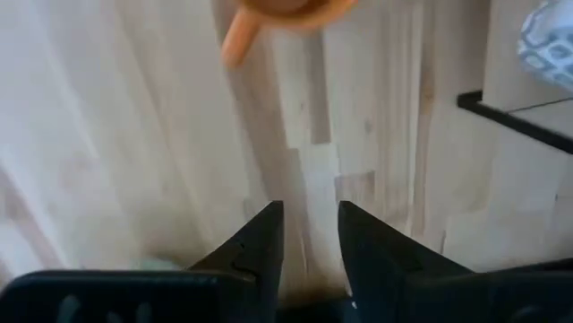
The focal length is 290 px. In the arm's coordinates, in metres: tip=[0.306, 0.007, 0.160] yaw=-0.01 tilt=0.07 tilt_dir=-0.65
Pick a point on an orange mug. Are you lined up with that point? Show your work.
Orange mug: pixel (309, 17)
Spot straight below the gripper: (289, 113)
Error right in the image ≈ 0.006 m
Error up in the image ≈ 0.073 m
Image right, in the arm's axes = (cos(yaw), sin(yaw)) = (cos(-0.01), sin(-0.01)) = (1.000, -0.010)
Image up, in the arm's axes = (-sin(yaw), cos(yaw)) = (0.010, 1.000)
Move = error right × image right + error up × image up = 0.006 × (1.000, -0.010) + 0.073 × (0.010, 1.000) = (0.007, 0.073) m
Target = tip + move = (0.306, 0.007) + (0.007, 0.073) = (0.313, 0.080) m
Distance to move = √(0.007² + 0.073²) = 0.073 m
Lined up (within 0.02 m)? 0.073 ≥ 0.02, so no
